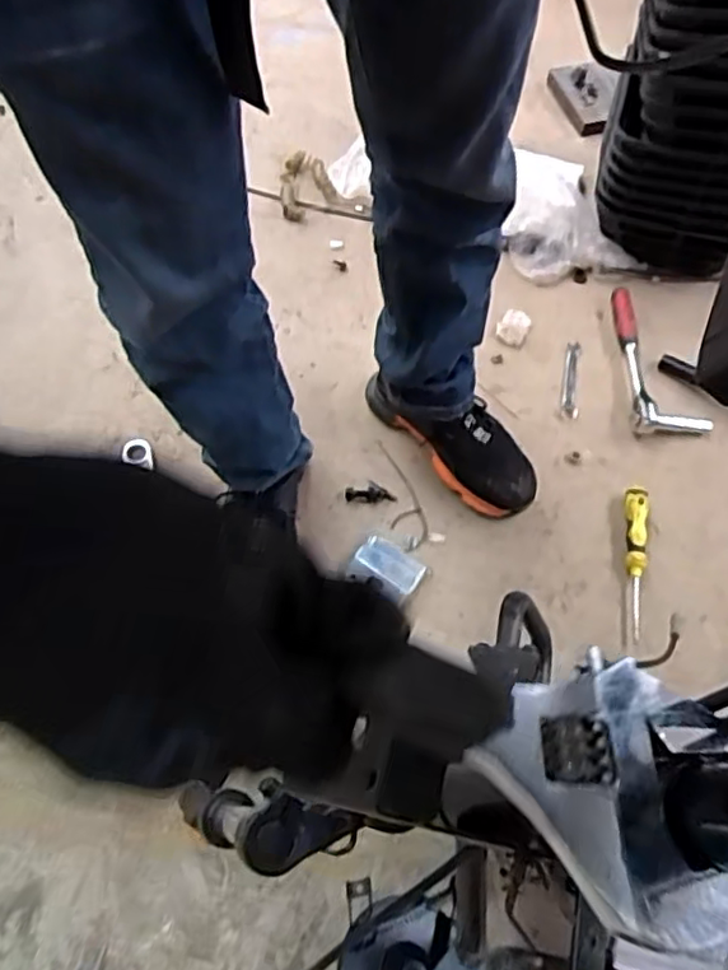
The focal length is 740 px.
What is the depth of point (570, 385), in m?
1.056
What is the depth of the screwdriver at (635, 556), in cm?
91.3
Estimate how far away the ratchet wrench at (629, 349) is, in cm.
104.9
